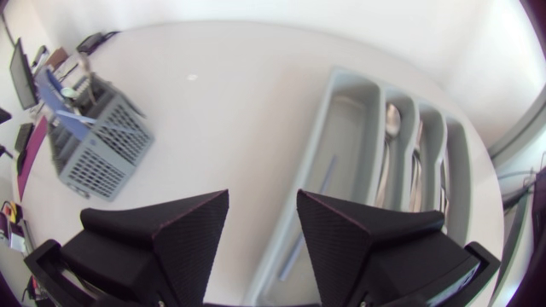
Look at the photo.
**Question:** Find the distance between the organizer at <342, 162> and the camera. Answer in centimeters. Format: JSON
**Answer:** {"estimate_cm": 25.5}

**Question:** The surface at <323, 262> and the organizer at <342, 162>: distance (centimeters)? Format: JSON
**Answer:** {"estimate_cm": 19.4}

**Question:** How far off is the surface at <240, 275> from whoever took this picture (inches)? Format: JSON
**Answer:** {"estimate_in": 7.5}

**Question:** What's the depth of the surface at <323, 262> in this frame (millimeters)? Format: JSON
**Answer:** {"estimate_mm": 80}

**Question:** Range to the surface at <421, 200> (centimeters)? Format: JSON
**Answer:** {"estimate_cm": 21.0}

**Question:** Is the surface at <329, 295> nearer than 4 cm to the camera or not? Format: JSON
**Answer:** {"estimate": false}

